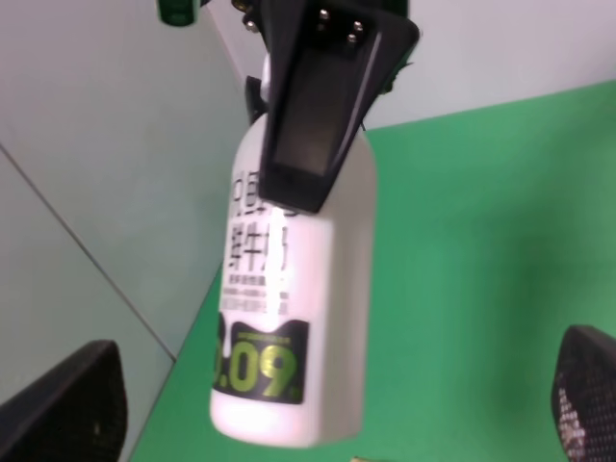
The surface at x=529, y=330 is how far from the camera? Roughly 42.8 centimetres from the viewpoint.
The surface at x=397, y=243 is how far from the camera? Roughly 53.9 centimetres from the viewpoint.
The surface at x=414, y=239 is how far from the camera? Roughly 53.5 centimetres from the viewpoint.
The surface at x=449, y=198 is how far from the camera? Roughly 55.9 centimetres from the viewpoint.
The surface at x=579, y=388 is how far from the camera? Roughly 9.6 centimetres from the viewpoint.
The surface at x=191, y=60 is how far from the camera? Roughly 71.8 centimetres from the viewpoint.
